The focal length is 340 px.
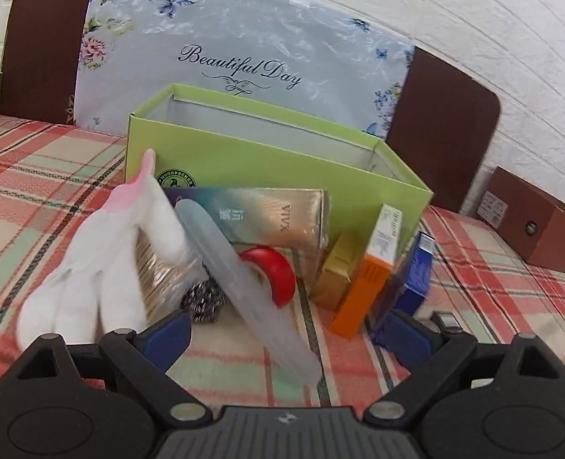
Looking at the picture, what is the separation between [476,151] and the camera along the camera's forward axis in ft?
1.729

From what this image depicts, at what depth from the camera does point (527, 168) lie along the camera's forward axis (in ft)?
1.907

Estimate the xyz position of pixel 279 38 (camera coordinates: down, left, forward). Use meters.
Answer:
(-0.262, 0.005, 0.412)

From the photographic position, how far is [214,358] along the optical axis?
18.5 cm

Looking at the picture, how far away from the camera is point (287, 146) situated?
42.0 centimetres

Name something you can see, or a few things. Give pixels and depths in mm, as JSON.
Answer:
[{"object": "floral sheet", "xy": [237, 45], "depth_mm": 411}, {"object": "red tape roll", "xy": [275, 270], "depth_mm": 213}, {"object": "blue box", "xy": [409, 281], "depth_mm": 212}, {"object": "open green box", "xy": [273, 163], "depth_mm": 268}, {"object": "steel scourer", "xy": [203, 302], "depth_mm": 193}, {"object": "translucent case", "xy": [245, 281], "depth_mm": 201}]

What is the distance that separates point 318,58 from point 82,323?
43.3cm

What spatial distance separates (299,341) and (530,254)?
0.477 m

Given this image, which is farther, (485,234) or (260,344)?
(485,234)

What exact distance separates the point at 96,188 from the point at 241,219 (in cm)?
17.5

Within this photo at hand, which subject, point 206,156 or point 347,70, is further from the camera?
point 347,70

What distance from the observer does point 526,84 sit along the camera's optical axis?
486 mm

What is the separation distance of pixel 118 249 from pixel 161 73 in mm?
341

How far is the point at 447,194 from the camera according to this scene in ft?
1.848

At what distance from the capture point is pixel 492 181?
0.563 m

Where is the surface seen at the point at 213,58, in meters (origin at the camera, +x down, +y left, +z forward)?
(-0.235, 0.095, 0.416)

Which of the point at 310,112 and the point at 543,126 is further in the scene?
the point at 543,126

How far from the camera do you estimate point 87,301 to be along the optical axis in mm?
157
